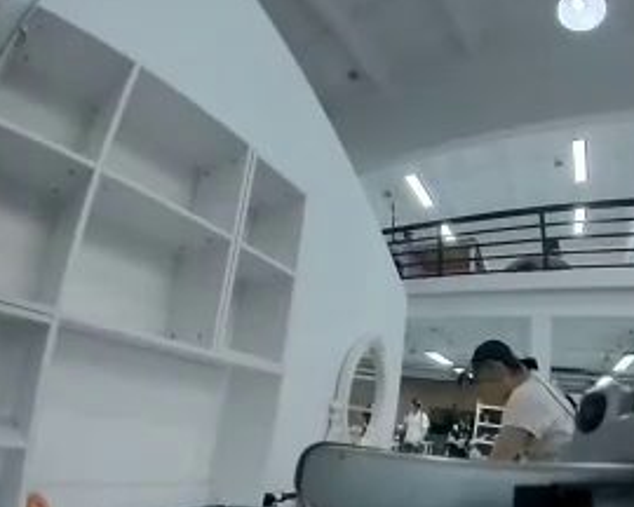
Q: Judge whether the spot at pixel (275,395) lies more than 70 in away from the camera.
[A] Yes
[B] No
A: [B]
Q: From where this photo was taken, how far away is the spot at pixel (120,367)?
[A] 33.2 in
[B] 62.0 in
[C] 116.0 in
A: [A]
Q: Depth of the spot at pixel (158,456) from the viewer?
[A] 34.5 in
[B] 65.5 in
A: [A]
Q: Please report the distance between the lens and the spot at pixel (372,423).
[A] 80.4 in
[B] 53.7 in
A: [A]
Q: What's the range from the camera to the spot at pixel (12,106)?
[A] 17.8 in
[B] 27.4 in
A: [B]
Q: how about the spot at pixel (78,181), is it farther than 12 in from the camera
[A] Yes
[B] No
A: [A]
